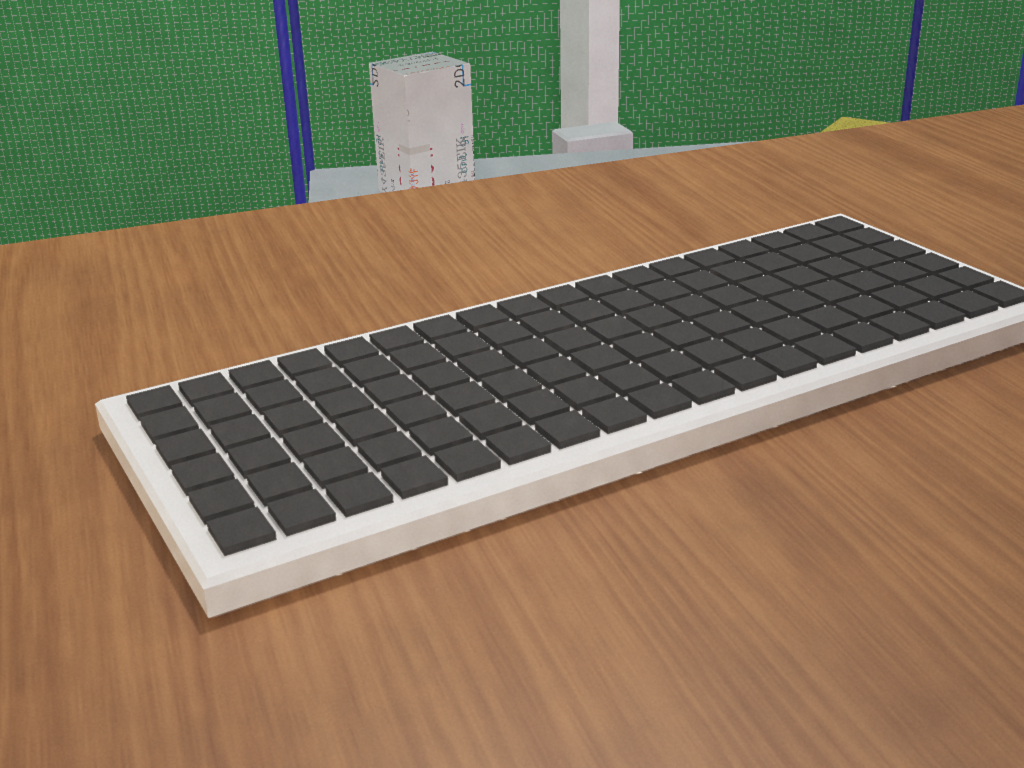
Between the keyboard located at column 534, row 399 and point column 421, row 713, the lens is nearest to point column 421, row 713.
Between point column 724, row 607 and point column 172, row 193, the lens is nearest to point column 724, row 607.
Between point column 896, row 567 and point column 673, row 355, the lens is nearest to point column 896, row 567.
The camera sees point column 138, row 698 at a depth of 32.9 cm.
